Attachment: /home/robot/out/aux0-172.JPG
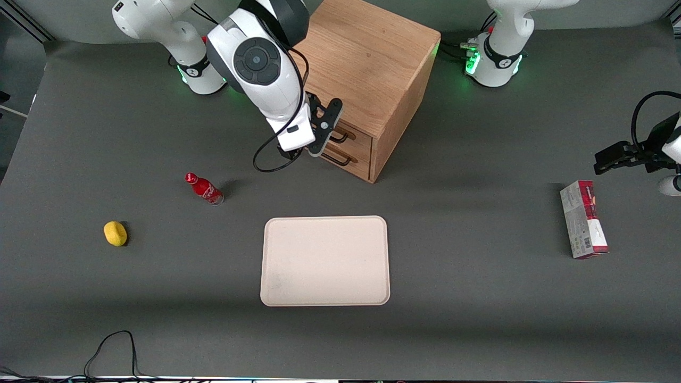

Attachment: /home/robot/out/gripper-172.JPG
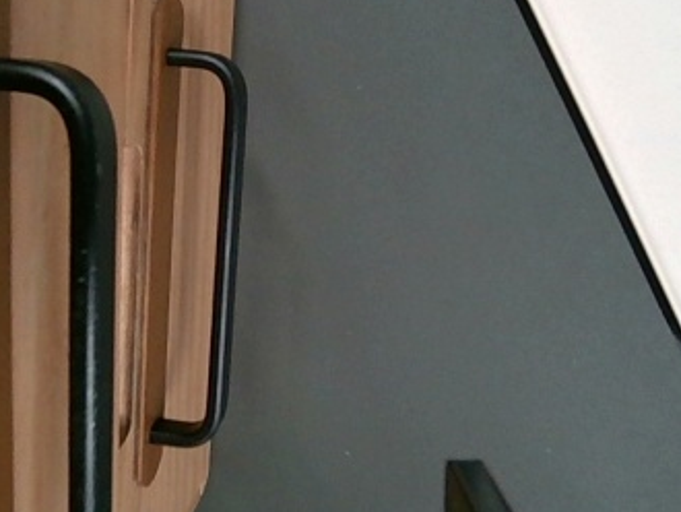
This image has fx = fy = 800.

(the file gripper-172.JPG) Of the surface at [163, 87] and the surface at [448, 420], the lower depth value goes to the surface at [163, 87].
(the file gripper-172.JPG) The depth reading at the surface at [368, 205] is 45.1 cm.
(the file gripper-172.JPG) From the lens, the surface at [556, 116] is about 42.9 cm away.
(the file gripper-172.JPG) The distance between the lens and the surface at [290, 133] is 44.5 cm.
